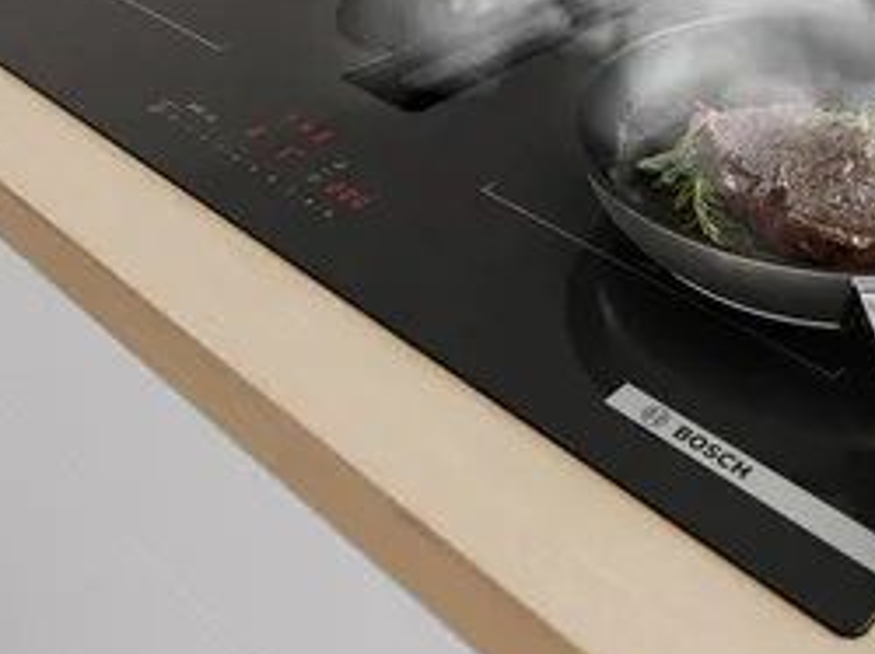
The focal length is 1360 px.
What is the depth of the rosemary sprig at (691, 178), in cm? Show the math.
Edge pixels: (699, 110), (732, 246)
Physical size ≈ 6.7 cm
Apparent size = √((732 − 699)² + (246 − 110)²) = 140 px
Distance from the camera = focal length × physical size / apparent size = 1360 × 6.7 / 140 = 65.1 cm
